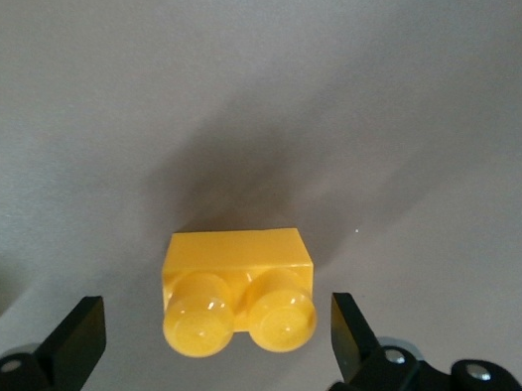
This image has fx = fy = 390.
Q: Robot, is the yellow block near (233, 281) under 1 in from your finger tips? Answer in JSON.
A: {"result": true}
